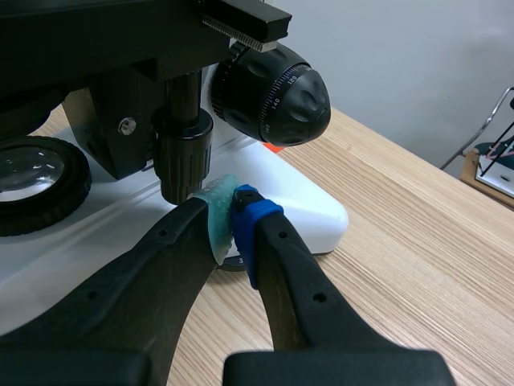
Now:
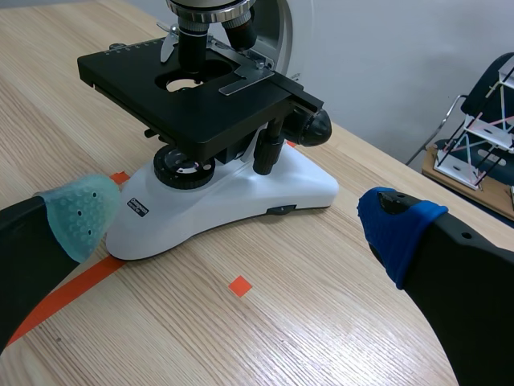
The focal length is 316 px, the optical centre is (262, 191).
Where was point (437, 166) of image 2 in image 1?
[480, 176]
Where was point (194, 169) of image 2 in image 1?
[40, 190]
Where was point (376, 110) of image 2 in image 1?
[402, 109]
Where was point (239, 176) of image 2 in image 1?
[147, 203]
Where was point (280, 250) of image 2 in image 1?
[230, 344]
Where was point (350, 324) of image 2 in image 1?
out of view
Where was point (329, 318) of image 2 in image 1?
out of view
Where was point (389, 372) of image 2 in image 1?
out of view
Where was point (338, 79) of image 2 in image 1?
[357, 72]
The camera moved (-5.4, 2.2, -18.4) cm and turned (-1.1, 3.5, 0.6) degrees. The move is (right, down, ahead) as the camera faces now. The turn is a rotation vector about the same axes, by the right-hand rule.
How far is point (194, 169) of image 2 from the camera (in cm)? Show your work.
Match in image 1: (40, 190)
Lens distortion: small
Corrected for the turn = (40, 190) rotated by (1.1, -3.5, -0.6) degrees = (10, 186)
Shift in x = 10 - 194 = -184 px
Pixels from centre = 10 - 262 = -252 px
Depth = (focal length * move right - pixels from centre * move ahead) / shift = (316 * (-5.4) - (-252) * (-18.4)) / (-184) = (-1706.4 - 4636.8) / (-184) = -6343.2 / (-184) = 34.5 cm
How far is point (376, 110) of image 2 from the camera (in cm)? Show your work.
Match in image 1: (402, 109)
Lens distortion: small
Corrected for the turn = (402, 109) rotated by (1.1, -3.5, -0.6) degrees = (379, 103)
Shift in y = 103 - 110 = -7 px, too small to triangulate
Estimated depth: about 132.5 cm
